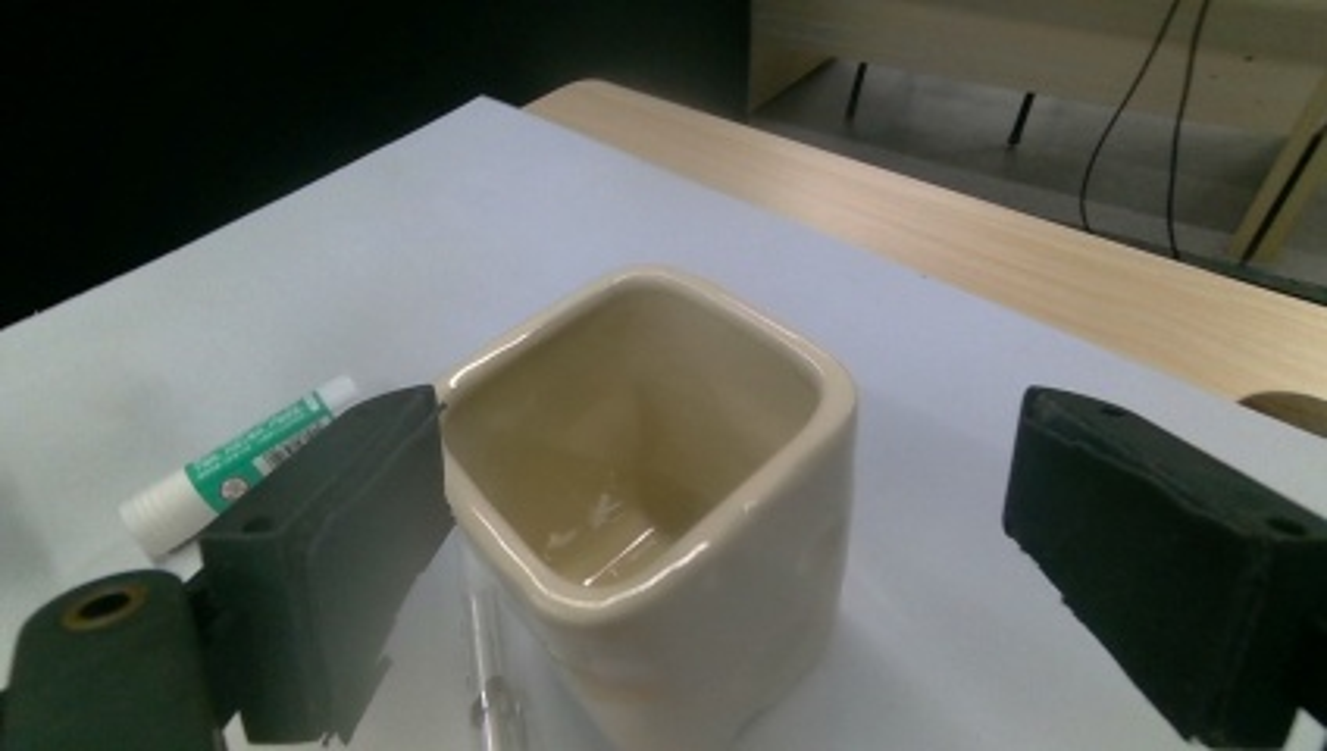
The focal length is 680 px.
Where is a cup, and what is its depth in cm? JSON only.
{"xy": [652, 414], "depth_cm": 21.3}
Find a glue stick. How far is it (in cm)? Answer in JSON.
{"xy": [192, 495], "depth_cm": 26.3}
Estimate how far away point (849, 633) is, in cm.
21.2
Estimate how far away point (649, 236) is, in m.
0.38
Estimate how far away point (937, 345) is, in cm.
28.9
